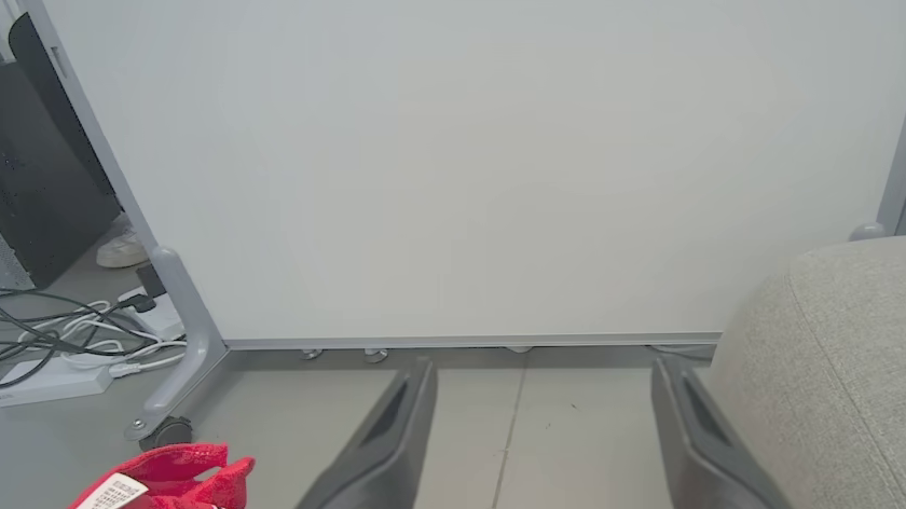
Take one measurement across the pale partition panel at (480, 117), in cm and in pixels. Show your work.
Real size ≈ 91.8 cm
Endpoints: (96, 117), (902, 117)
Apparent size = 902 − 96 = 806 px
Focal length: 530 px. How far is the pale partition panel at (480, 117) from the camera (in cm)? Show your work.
Depth = focal length × real size / apparent size = 530 × 91.8 / 806 = 60.4 cm
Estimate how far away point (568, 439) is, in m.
0.671
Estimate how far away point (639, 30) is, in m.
0.533
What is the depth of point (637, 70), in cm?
55.5
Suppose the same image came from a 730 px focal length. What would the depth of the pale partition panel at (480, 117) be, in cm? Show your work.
Depth = focal length × real size / apparent size = 730 × 91.8 / 806 = 83.1 cm
